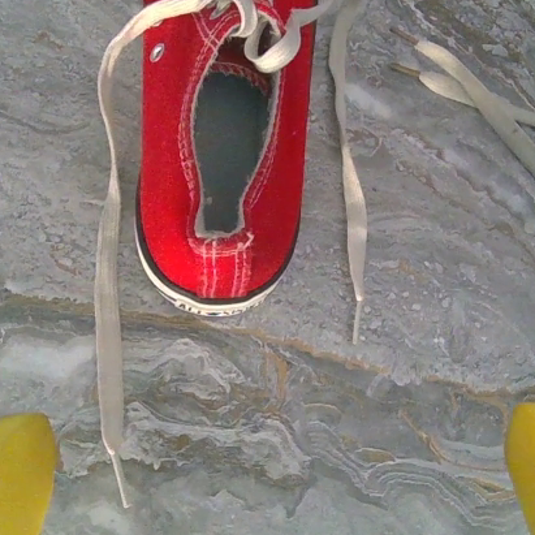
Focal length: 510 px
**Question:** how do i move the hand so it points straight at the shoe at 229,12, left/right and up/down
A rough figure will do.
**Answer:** left by 1 in; up by 3 in

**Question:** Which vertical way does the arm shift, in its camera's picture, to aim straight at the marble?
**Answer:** down

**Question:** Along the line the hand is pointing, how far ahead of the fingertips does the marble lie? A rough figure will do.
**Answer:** 3 in

